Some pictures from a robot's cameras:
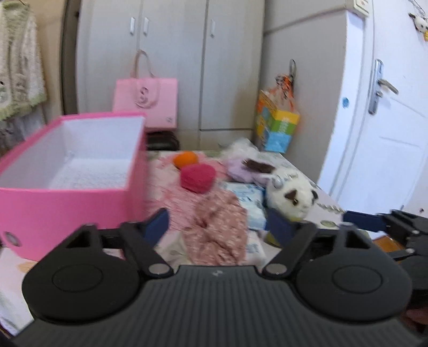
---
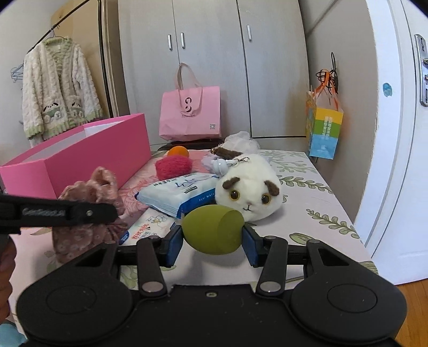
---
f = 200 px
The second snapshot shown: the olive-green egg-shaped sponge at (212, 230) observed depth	118mm.
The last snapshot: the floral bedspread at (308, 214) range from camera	223mm.
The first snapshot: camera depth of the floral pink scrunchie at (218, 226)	187mm.
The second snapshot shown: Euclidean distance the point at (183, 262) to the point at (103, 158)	211mm.
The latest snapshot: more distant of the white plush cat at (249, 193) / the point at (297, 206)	The point at (297, 206).
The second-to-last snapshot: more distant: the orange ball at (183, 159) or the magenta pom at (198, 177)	The orange ball.
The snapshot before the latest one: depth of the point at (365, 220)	164mm.
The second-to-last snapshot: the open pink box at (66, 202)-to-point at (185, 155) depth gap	263mm.
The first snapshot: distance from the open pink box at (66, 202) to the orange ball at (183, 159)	270mm.
